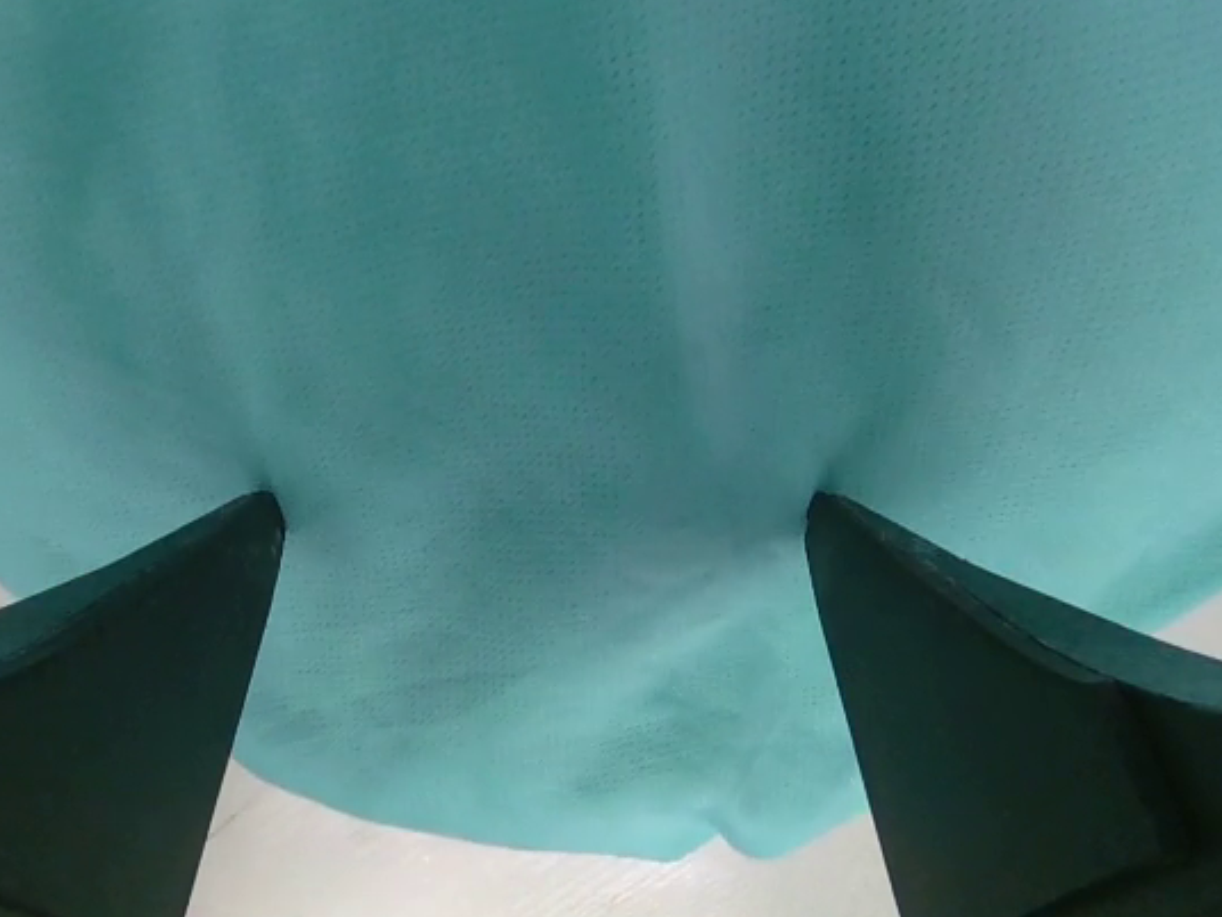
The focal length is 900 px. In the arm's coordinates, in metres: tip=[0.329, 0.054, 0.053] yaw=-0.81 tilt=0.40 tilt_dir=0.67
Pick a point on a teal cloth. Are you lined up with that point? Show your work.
Teal cloth: at (552, 211)
Going straight down, the gripper lands at: (540, 484)
Gap right in the image ~ 0.002 m
Gap up in the image ~ 0.049 m
Image right, in the arm's axes = (cos(yaw), sin(yaw)) = (cos(-0.81), sin(-0.81)) = (0.689, -0.724)
Image up, in the arm's axes = (-sin(yaw), cos(yaw)) = (0.724, 0.689)
Move = gap right * image right + gap up * image up = 0.002 * (0.689, -0.724) + 0.049 * (0.724, 0.689) = (0.037, 0.032) m
Goal = tip + move = (0.329, 0.054) + (0.037, 0.032) = (0.366, 0.086) m
Distance to move = sqrt(0.037**2 + 0.032**2) = 0.049 m
Lined up (within 0.02 m)? 0.049 >= 0.02, so no
